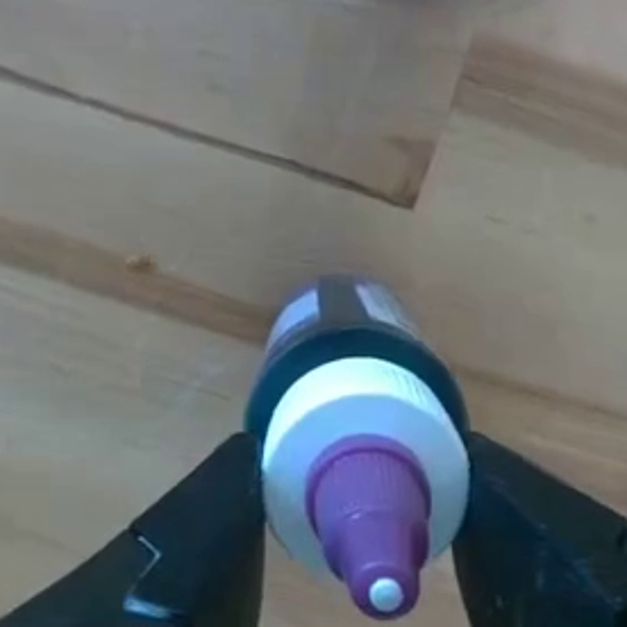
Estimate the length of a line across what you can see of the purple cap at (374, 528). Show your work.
Real span ≈ 1.3 cm
Edges: (314, 528), (425, 528)
Span in pixels = 425 - 314 = 111 px
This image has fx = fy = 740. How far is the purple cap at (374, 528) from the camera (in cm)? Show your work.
Distance = focal length * real span / span in pixels = 740 * 1.3 / 111 = 8.7 cm
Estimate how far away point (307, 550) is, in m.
0.093
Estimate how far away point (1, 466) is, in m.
0.198
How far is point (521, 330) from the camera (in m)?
0.186
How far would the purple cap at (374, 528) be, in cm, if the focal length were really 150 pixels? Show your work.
Distance = focal length * real span / span in pixels = 150 * 1.3 / 111 = 1.8 cm
